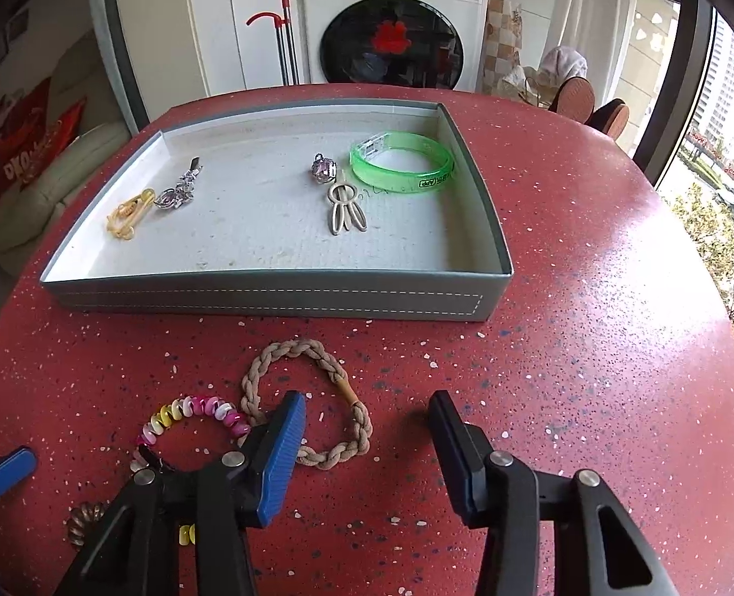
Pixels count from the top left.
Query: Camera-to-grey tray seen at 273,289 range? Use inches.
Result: 5.0
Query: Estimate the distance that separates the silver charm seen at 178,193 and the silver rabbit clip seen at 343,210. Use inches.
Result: 5.3
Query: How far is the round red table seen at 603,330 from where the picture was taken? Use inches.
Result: 5.7
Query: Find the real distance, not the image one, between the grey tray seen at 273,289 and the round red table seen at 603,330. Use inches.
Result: 7.1
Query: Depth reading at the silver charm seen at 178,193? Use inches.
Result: 7.8
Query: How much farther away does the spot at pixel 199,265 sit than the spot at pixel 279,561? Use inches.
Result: 3.2
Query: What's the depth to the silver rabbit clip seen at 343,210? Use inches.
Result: 7.3
